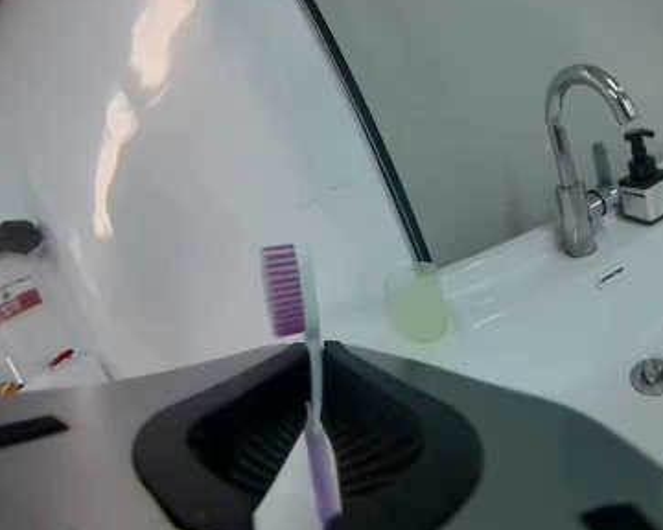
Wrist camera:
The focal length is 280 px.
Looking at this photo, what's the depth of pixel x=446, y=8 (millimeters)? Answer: I'd say 415 mm.
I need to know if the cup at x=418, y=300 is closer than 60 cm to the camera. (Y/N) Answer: Y
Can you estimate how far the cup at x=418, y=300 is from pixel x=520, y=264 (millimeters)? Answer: Around 190 mm.
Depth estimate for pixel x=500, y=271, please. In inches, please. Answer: About 16.3 in from the camera.
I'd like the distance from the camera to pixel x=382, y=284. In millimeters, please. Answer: That's 492 mm.
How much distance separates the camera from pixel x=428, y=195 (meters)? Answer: Its depth is about 0.564 m.
